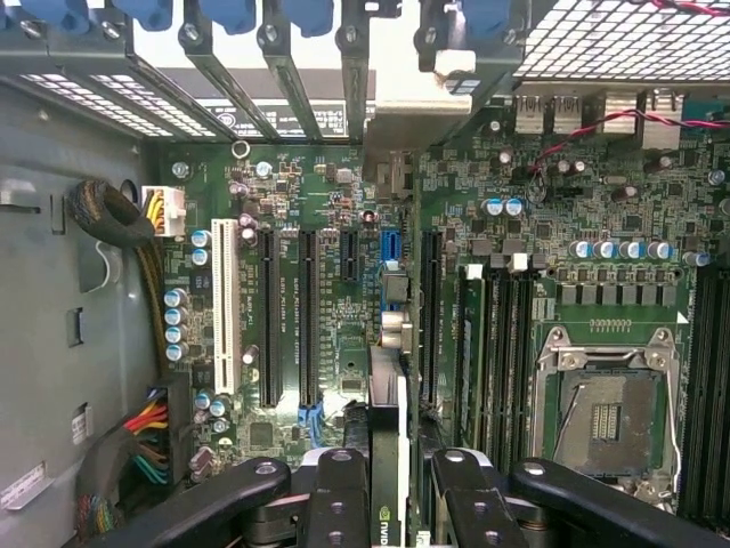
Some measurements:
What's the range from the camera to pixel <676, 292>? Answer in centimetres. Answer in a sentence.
Pixel <676, 292> has a depth from the camera of 23.1 cm.
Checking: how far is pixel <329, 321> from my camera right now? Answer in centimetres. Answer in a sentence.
The distance between the lens and pixel <329, 321> is 23.1 cm.
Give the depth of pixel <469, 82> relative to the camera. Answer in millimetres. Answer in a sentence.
Seen from the camera, pixel <469, 82> lies at a depth of 131 mm.
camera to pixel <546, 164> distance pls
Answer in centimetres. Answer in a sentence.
Measured from the camera, pixel <546, 164> is 22.2 cm away.
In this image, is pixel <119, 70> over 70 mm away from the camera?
yes
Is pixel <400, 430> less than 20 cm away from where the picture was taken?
yes
